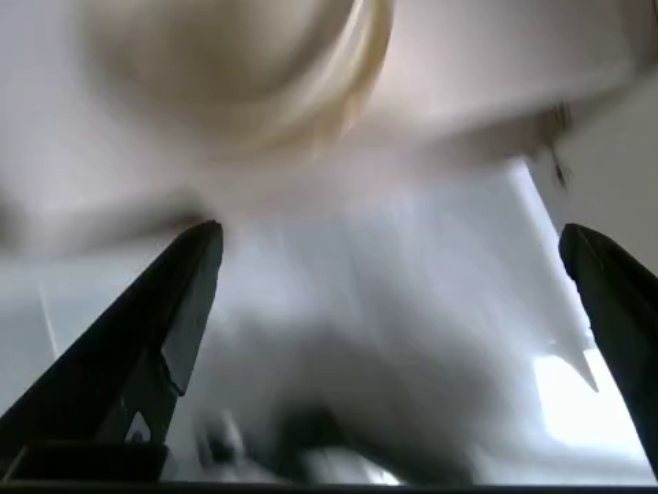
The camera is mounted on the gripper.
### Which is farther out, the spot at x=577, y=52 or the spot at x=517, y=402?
The spot at x=517, y=402.

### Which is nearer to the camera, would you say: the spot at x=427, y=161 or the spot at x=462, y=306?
The spot at x=427, y=161.

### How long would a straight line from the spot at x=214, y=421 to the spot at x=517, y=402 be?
~47.8 centimeters.

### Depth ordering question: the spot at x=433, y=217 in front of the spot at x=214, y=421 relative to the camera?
Yes.

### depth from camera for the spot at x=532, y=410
~62.2 centimeters.

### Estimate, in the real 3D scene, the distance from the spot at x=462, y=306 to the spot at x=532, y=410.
~17.9 centimeters.

